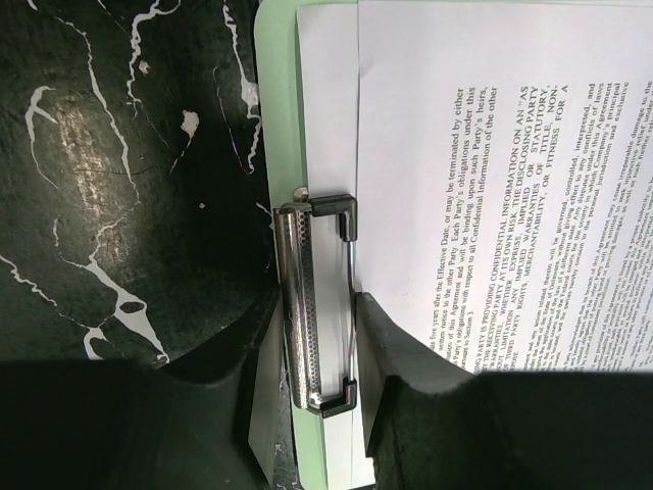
Tell me the distance from the viewpoint to the point at column 76, row 27. Use mm. Return JSON. -> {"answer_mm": 101}
distance from camera to the point at column 151, row 198? Use mm. Return JSON. -> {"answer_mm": 124}
What distance is the point at column 66, row 224 from the camera at? Use mm. Return JSON. -> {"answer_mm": 119}
Please report the distance between the lens and the point at column 157, row 159. Use mm. Return JSON. -> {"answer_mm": 120}
